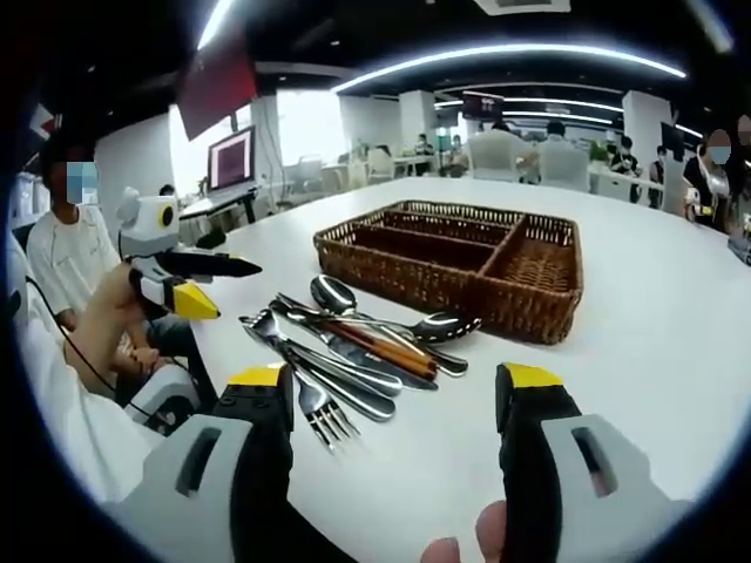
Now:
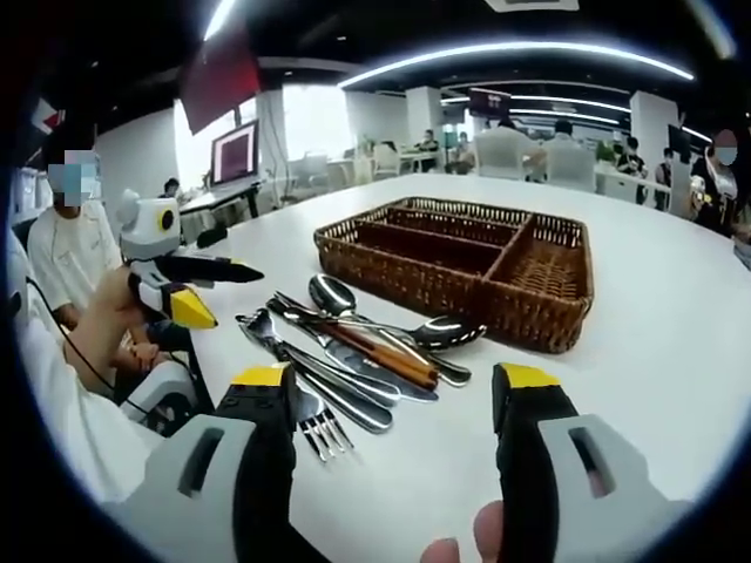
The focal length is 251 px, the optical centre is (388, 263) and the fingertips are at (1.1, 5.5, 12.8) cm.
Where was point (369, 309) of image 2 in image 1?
[369, 307]
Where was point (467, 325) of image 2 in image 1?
[463, 319]
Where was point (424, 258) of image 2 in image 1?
[420, 258]
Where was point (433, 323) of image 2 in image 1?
[431, 318]
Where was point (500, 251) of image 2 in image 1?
[493, 250]
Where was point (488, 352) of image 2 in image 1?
[483, 344]
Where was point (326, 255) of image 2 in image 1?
[326, 257]
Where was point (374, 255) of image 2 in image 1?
[373, 255]
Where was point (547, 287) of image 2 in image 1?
[539, 283]
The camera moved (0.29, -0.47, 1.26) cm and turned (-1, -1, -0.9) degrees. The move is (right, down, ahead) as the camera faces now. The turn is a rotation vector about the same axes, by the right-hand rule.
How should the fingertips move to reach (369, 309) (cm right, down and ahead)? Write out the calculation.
Same point in image 1: (369, 307)
Lens distortion: small
With the camera's turn undone = (369, 307) rotated by (1, 1, 0.9) degrees = (373, 302)
Shift in y = 302 - 309 = -7 px, too small to triangulate
Depth ~ 26.2 cm
Right of the camera = (x - centre x) * depth / focal length = (369 - 388) * 26.2 / 251 = -2.0 cm
Down from the camera = (y - centre y) * depth / focal length = (309 - 263) * 26.2 / 251 = 4.8 cm
Offset = (right, down, depth) - fingertips = (-2.0, 4.8, 26.2) - (1.1, 5.5, 12.8) = (-3.1, -0.7, 13.4) cm
Between the fingers? no
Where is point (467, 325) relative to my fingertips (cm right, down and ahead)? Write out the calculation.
Same point in image 1: (463, 319)
Lens distortion: small
With the camera's turn undone = (463, 319) rotated by (1, 1, 0.9) degrees = (467, 316)
Shift in y = 316 - 325 = -9 px, too small to triangulate
Depth ~ 19.2 cm
Right of the camera ~ 6.4 cm
Down from the camera ~ 5.0 cm
Offset = (right, down, depth) - fingertips = (6.4, 5.0, 19.2) - (1.1, 5.5, 12.8) = (5.3, -0.5, 6.4) cm
Between the fingers? no
